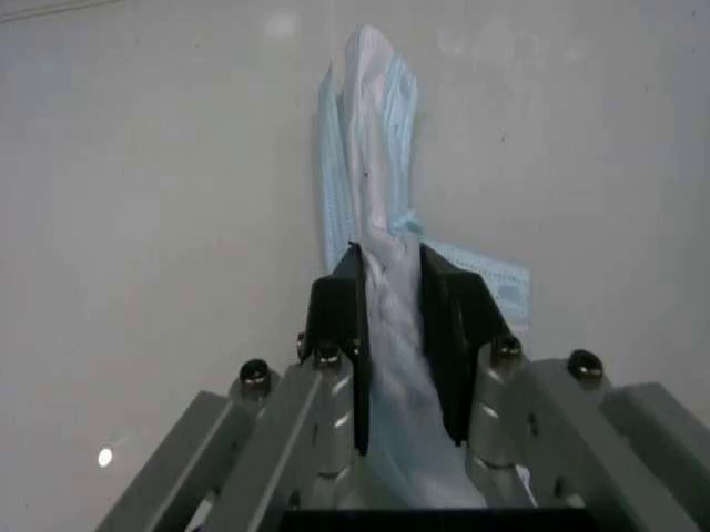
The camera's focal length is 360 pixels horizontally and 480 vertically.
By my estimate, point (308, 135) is 170 mm from the camera.
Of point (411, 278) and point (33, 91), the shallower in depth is point (411, 278).
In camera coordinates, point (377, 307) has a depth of 131 mm.
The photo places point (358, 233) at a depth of 140 mm.
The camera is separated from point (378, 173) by 142 mm.
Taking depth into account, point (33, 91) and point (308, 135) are 166 mm apart.
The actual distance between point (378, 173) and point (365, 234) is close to 20 mm.
